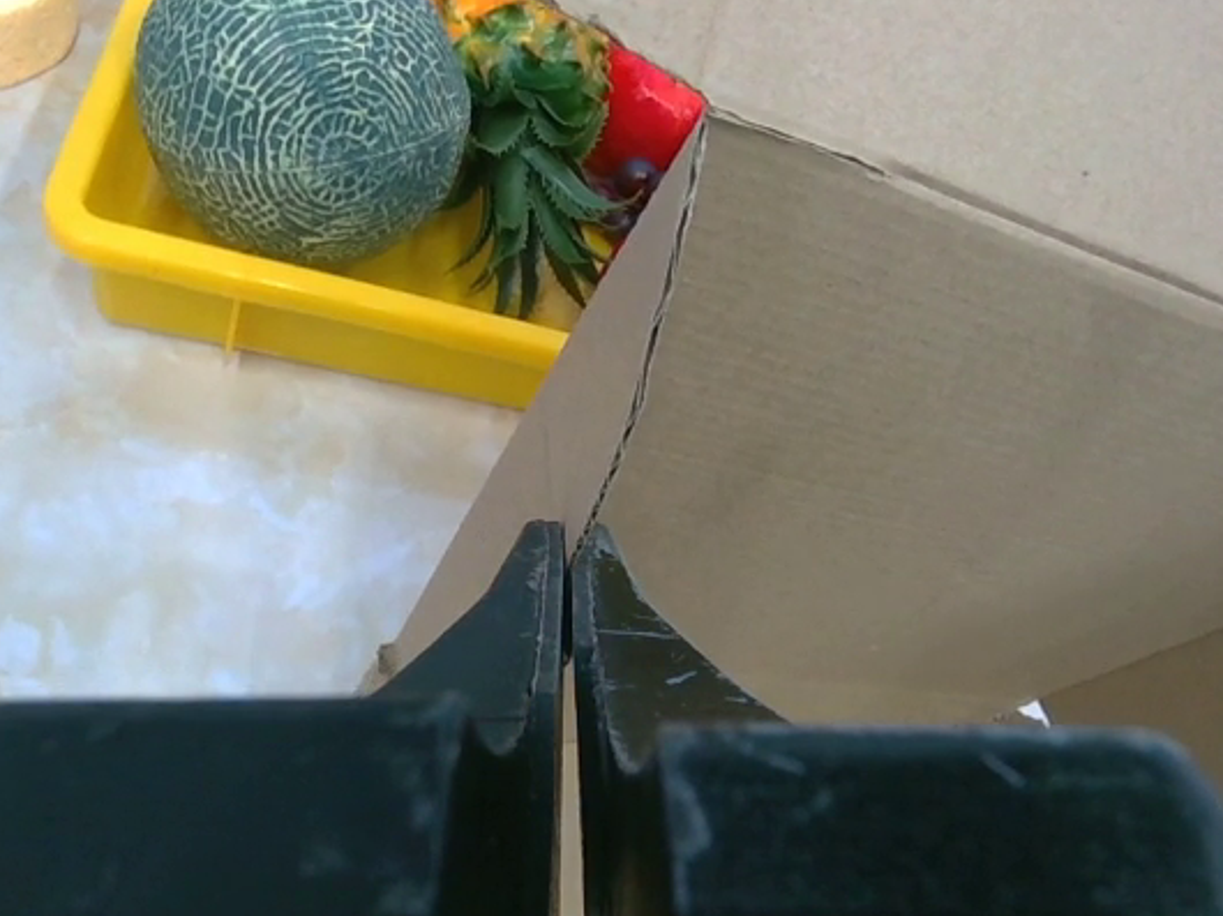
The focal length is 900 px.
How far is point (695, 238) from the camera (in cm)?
14.3
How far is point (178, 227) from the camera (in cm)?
35.4
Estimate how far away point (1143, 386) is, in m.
0.176
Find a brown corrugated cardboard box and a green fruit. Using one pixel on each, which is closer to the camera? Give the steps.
Brown corrugated cardboard box: at (914, 400), depth ≈ 17.5 cm
Green fruit: at (301, 84), depth ≈ 28.6 cm
Comparison: 17.5 < 28.6
Closer to the camera: brown corrugated cardboard box
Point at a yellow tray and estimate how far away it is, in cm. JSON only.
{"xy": [407, 324], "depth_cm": 31.6}
